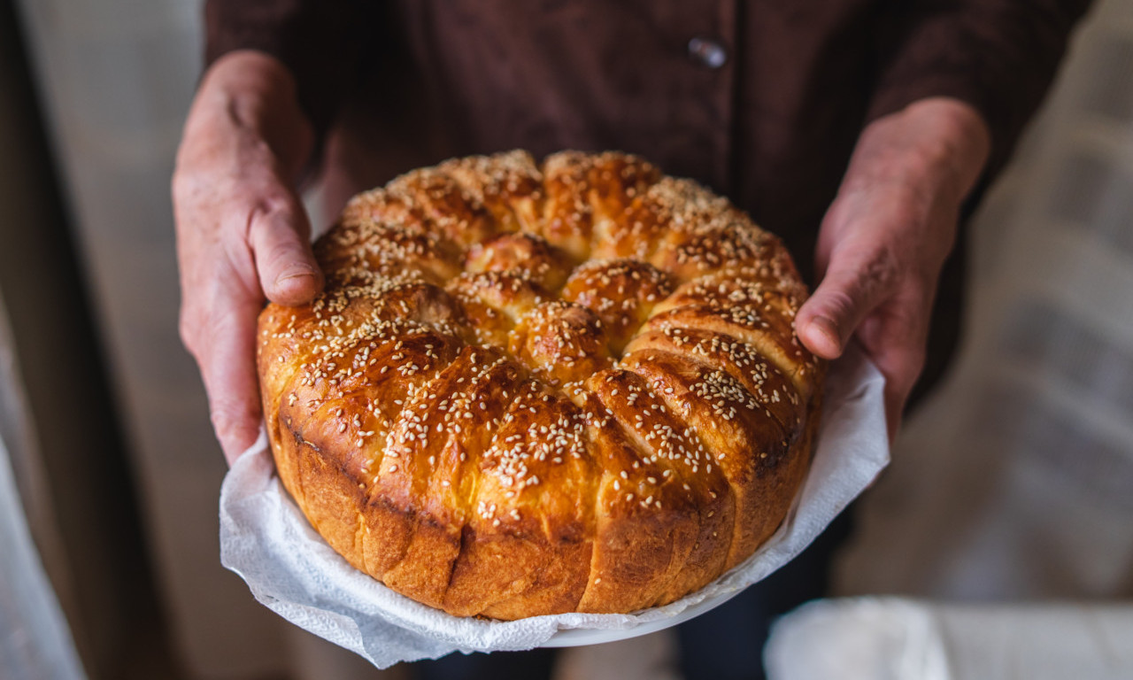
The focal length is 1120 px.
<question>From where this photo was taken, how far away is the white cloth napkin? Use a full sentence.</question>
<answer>In this image, the depth of the white cloth napkin is roughly 50.7 cm.</answer>
